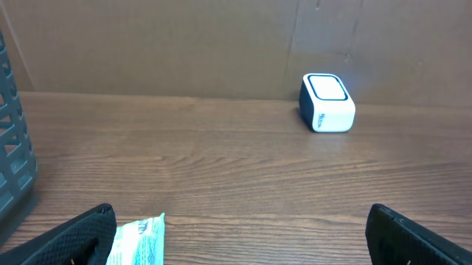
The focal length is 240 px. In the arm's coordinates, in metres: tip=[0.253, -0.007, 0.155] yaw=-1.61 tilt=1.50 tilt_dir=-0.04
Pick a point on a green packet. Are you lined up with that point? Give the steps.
Green packet: at (138, 243)
Where the gripper would land if lowered vertically: below the image
Gap right in the image ≈ -0.084 m
Gap up in the image ≈ 0.078 m
Image right, in the arm's axes = (cos(yaw), sin(yaw)) = (cos(-1.61), sin(-1.61)) = (-0.039, -0.999)
Image up, in the arm's axes = (-sin(yaw), cos(yaw)) = (0.999, -0.039)
Move = gap right × image right + gap up × image up = -0.084 × (-0.039, -0.999) + 0.078 × (0.999, -0.039) = (0.081, 0.081) m
Goal = tip + move = (0.253, -0.007) + (0.081, 0.081) = (0.334, 0.074) m
Length of the move = √(0.081² + 0.081²) = 0.115 m
Lined up (within 0.02 m)? 0.115 ≥ 0.02, so no
